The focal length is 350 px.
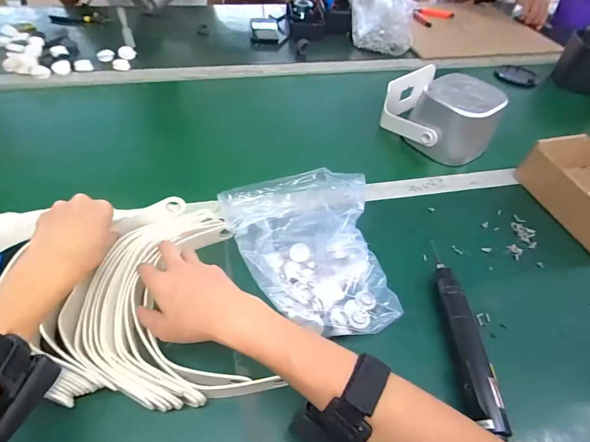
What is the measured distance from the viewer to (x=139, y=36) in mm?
980

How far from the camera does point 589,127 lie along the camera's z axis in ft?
3.067

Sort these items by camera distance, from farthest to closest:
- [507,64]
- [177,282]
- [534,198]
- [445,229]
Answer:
[507,64] > [534,198] > [445,229] > [177,282]

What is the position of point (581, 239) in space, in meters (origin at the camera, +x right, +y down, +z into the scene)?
(0.424, 0.030, 0.550)

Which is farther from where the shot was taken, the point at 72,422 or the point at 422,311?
the point at 422,311

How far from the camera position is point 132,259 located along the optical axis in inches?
16.38

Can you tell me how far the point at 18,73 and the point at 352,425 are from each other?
88.5cm

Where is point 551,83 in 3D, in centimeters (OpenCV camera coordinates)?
(64.0, -34.1, 94.3)

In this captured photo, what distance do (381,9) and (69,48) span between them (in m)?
0.752

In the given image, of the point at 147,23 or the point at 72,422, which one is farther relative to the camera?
the point at 147,23

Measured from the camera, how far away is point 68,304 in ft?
1.226

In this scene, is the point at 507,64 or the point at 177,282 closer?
the point at 177,282

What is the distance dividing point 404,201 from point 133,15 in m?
0.886

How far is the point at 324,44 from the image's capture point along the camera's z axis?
0.957 m

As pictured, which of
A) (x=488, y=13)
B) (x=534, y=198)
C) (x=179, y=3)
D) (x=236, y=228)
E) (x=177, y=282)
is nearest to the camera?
(x=177, y=282)

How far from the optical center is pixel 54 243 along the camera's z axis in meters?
0.332

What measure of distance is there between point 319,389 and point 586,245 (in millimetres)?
500

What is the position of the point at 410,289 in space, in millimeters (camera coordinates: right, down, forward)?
(155, 94, 482)

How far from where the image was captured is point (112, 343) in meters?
0.348

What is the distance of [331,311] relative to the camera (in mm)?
412

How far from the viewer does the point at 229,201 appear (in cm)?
39.0

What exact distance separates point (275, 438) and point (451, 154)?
0.569m

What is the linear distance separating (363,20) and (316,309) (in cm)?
83.0
